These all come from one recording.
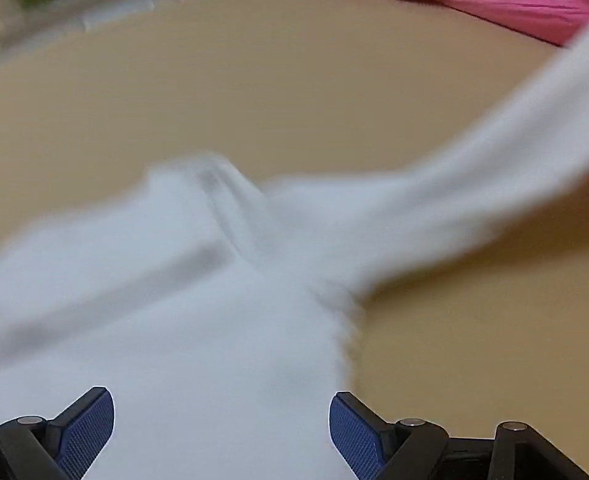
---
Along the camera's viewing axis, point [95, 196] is 50.9 centimeters out.
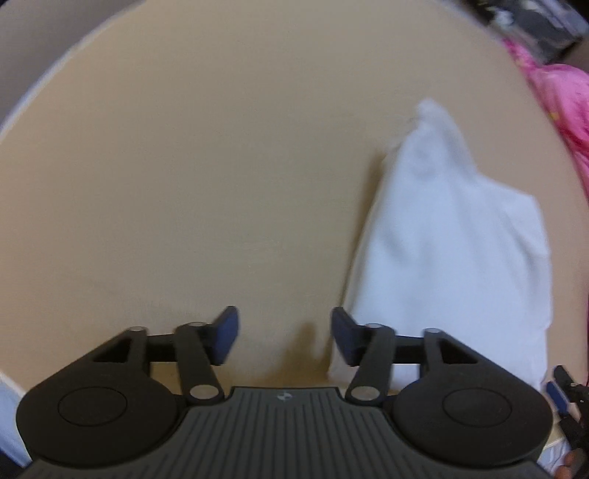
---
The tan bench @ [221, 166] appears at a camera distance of 22.4 centimeters.
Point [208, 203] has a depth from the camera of 21.2 centimeters.
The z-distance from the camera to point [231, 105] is 24.8 centimeters.
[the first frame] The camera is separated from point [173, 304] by 35.4 centimeters.
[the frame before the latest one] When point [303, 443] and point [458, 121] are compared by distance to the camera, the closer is point [303, 443].
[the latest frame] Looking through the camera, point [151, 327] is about 17.3 centimeters away.
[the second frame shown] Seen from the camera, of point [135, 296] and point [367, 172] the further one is point [367, 172].
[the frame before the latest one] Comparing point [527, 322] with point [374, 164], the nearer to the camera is point [527, 322].
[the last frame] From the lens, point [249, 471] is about 3.8 centimeters away.
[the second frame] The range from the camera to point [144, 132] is 21.9 centimeters.
